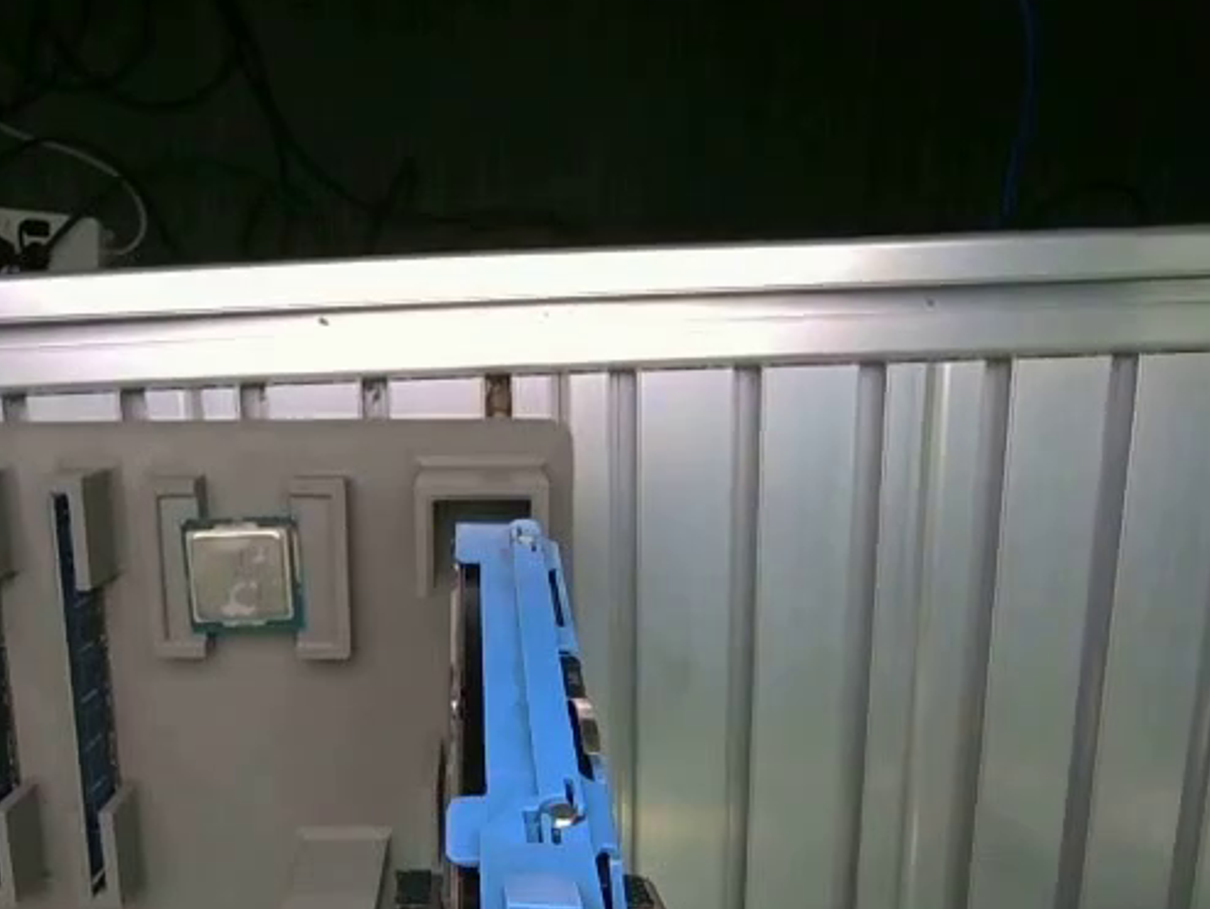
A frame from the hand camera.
1. For an observer way out past the disk and the square chip at 243,577, facing the camera, which would be the foreground object, the disk or the square chip at 243,577?
a) the disk
b) the square chip
b)
2. If the only one of the disk and the square chip at 243,577 left unmoved is the one nearest the lens, is the square chip at 243,577 left unmoved?
a) no
b) yes
a)
3. If the square chip at 243,577 were turned to face toward the disk, which way would it face in the image, left or right?
a) left
b) right
b)
4. Viewed from the camera, which direction does the square chip at 243,577 move if it trades places with the disk: right or left?
a) right
b) left
a)
5. With x growing to the right, is centre_x minus the grey tray at 326,773's x greater than zero?
a) yes
b) no
a)
